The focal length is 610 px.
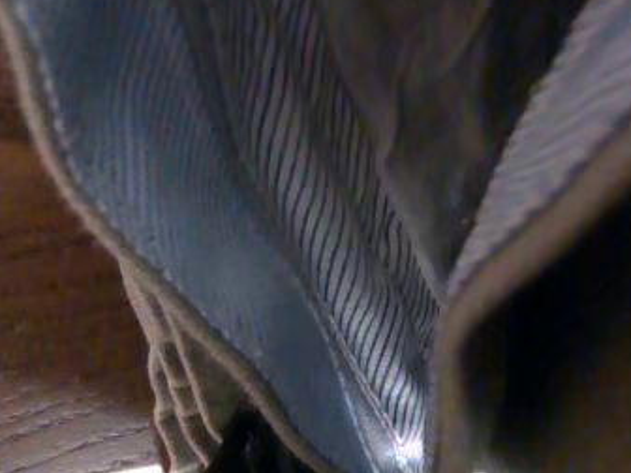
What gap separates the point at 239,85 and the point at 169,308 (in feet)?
0.098

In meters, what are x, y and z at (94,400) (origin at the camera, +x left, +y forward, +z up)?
(0.031, 0.082, -0.023)

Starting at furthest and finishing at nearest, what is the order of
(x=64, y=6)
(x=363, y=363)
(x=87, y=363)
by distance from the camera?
(x=363, y=363), (x=87, y=363), (x=64, y=6)

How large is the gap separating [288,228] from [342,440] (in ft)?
0.114

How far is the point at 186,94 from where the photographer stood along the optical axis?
0.074 m

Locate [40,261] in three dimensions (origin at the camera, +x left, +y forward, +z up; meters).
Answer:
(0.034, 0.072, -0.003)

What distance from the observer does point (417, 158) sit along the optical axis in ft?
0.324

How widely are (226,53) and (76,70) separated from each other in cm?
2.1

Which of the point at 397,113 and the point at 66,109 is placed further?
the point at 397,113

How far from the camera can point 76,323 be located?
0.077 metres

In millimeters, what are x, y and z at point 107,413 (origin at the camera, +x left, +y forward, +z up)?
(29, 84, -25)

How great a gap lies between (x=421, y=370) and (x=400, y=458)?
17mm

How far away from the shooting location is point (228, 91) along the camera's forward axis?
0.078m

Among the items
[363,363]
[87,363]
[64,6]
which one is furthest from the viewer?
[363,363]

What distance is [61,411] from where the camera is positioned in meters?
0.080

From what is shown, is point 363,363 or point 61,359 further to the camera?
point 363,363

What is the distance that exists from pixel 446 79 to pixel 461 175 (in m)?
0.016

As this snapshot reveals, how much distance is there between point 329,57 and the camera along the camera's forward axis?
84 mm

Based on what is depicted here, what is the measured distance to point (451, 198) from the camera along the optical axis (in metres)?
0.104

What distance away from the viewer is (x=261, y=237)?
86 millimetres

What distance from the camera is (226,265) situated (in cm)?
8.0

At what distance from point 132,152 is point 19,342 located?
2.8 centimetres

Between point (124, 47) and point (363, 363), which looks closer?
point (124, 47)
